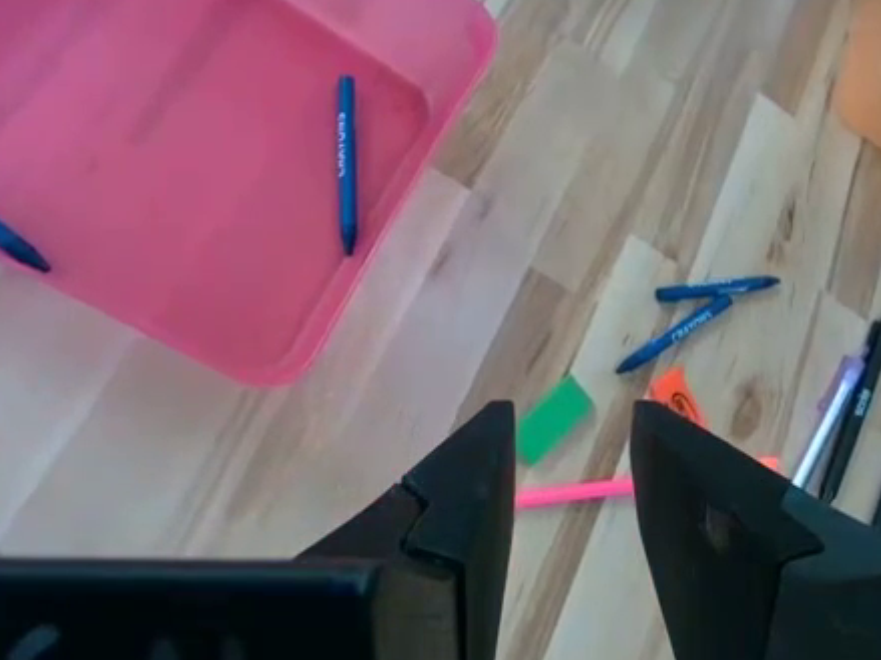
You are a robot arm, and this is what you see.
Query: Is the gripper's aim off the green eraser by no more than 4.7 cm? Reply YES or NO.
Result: NO.
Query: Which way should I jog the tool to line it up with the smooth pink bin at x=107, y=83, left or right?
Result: Left.
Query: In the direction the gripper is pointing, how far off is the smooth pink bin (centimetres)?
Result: Approximately 19.7 cm.
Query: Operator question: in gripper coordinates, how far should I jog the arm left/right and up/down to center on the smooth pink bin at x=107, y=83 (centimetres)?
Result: 18.9 cm to the left, 5.7 cm up.
